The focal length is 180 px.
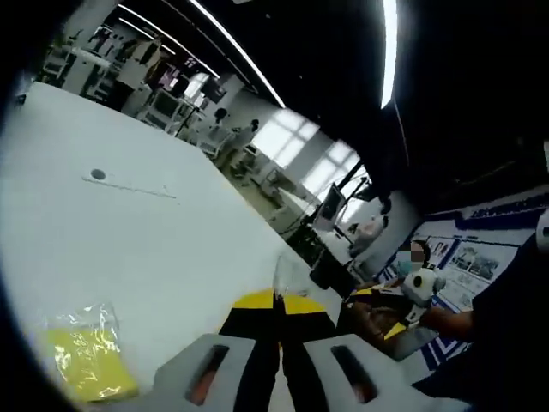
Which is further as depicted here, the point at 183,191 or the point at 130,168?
the point at 183,191

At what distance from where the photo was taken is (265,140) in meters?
5.334

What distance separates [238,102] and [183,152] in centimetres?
606.2

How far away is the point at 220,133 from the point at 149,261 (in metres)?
2.864

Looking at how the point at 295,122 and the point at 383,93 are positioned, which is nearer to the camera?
the point at 383,93

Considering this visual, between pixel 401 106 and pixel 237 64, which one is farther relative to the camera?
pixel 237 64

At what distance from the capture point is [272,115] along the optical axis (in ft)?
17.639

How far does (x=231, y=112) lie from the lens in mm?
5726

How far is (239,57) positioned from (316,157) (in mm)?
3777

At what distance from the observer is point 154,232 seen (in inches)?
11.72

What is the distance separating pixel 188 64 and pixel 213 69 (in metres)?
3.304

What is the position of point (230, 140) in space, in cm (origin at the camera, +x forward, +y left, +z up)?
(367.1, 102.7, 142.7)

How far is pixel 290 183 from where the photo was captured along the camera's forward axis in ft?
16.182

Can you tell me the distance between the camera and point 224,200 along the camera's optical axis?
2.273 ft

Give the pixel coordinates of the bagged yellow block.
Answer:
[82, 366]

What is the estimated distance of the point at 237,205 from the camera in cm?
74.8

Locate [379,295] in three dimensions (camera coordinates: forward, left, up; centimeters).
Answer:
(29.0, -20.4, -17.9)

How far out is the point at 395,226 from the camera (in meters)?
3.830

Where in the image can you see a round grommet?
(99, 174)
